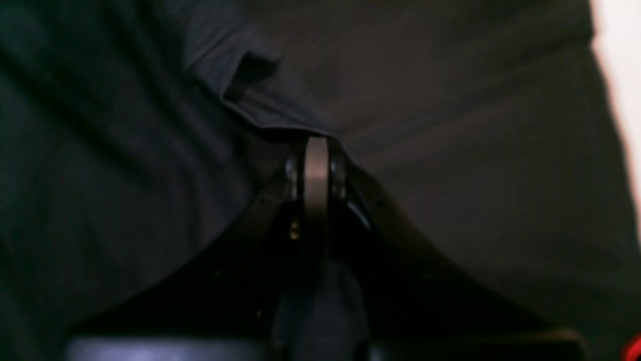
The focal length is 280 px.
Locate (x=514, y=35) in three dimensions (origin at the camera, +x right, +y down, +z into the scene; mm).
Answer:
(109, -82, 154)

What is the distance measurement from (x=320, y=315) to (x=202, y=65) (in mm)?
129

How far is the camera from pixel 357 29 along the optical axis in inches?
5.44

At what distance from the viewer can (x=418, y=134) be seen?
14.2 centimetres

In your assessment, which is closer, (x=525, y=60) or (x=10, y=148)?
(x=10, y=148)

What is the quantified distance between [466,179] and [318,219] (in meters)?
0.10

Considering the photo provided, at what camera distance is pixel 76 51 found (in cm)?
11.8

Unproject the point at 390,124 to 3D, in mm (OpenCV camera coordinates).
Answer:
(35, -29, 140)

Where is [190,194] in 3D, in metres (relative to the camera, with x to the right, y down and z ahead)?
(-0.059, 0.006, 0.123)

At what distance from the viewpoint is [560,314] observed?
0.505ft

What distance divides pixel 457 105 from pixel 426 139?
0.03 meters

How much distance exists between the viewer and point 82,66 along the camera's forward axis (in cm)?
11.8

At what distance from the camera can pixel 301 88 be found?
133mm

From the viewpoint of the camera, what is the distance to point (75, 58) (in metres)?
0.12

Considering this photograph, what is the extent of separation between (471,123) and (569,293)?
0.373ft

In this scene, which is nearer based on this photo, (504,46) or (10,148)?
(10,148)

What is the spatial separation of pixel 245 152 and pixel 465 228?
11.9cm

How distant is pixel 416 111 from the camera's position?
142 mm

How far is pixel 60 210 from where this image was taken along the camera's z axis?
11.4cm

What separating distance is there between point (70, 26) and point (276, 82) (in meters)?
0.09
